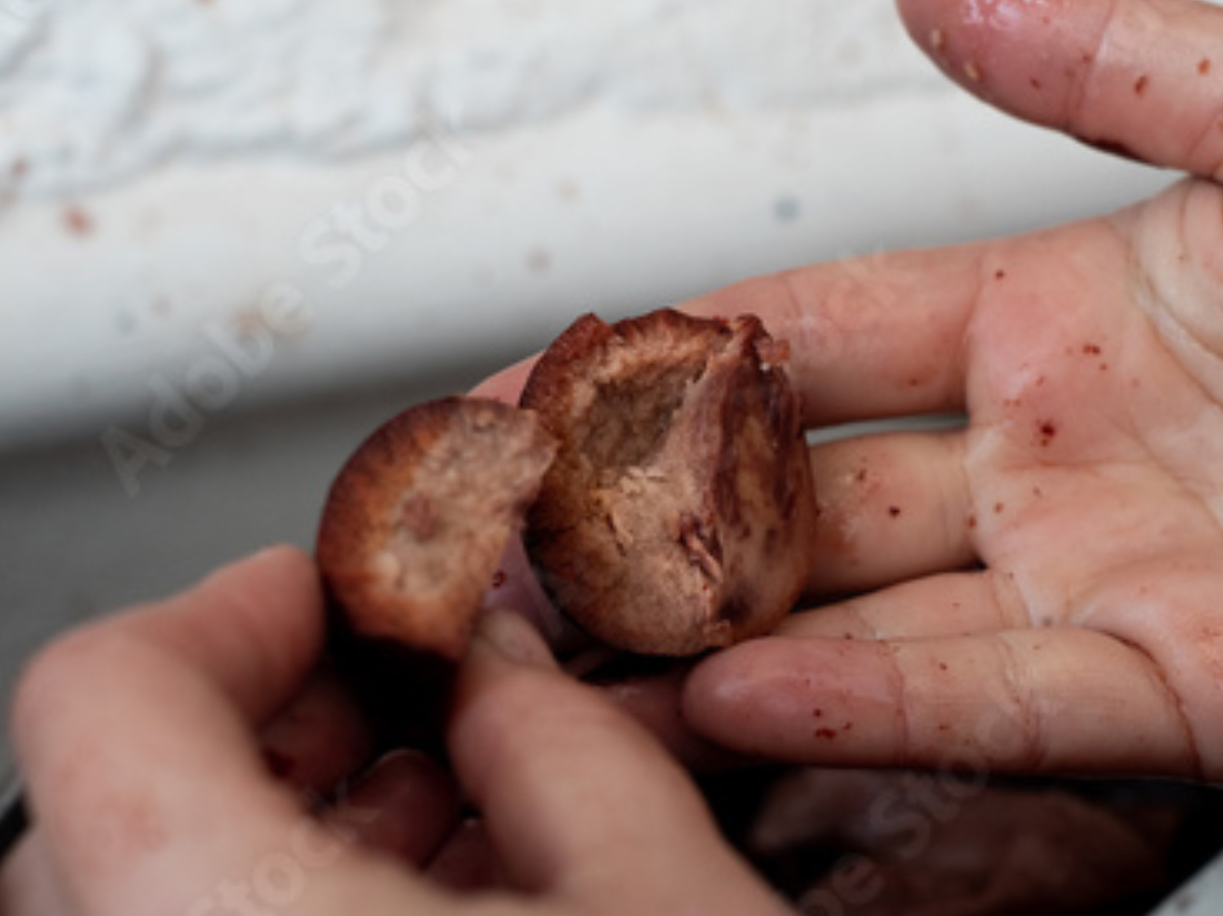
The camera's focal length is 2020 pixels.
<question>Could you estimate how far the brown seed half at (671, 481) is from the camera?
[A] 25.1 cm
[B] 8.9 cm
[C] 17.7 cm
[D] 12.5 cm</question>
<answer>A</answer>
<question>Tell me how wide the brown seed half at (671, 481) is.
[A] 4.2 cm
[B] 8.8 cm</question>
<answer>A</answer>
